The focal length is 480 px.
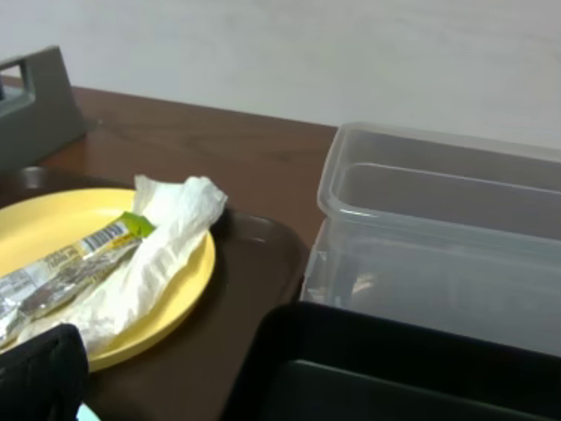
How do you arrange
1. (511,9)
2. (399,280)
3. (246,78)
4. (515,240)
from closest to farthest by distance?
(515,240), (399,280), (511,9), (246,78)

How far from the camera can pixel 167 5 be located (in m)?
0.591

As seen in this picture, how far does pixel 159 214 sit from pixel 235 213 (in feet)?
0.209

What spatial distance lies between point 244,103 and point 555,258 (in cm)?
46.2

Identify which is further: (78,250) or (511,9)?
(511,9)

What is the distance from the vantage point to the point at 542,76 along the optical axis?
0.525 meters

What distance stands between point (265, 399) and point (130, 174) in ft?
0.949

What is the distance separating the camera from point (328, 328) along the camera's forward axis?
289mm

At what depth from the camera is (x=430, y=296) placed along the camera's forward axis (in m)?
0.292

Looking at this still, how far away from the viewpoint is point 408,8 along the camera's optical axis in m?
0.524

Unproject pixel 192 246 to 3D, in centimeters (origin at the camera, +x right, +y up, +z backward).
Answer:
(-6.2, -2.5, -35.5)

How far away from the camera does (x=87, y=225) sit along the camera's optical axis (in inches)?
15.72

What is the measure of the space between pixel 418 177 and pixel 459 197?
0.037m

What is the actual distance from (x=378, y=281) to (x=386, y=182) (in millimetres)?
119

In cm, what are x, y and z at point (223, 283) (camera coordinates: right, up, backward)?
(-4.0, -5.3, -35.8)

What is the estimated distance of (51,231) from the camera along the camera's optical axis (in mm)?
391

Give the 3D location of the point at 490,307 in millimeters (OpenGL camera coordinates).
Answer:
(129, -60, -290)

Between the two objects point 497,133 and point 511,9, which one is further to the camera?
point 497,133

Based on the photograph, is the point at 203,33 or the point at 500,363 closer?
the point at 500,363

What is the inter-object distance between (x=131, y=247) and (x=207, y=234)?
55 mm

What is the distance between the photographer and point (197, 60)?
0.620 metres

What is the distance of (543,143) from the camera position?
1.847 ft

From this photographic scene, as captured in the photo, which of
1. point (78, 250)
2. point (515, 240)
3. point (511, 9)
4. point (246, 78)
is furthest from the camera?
point (246, 78)
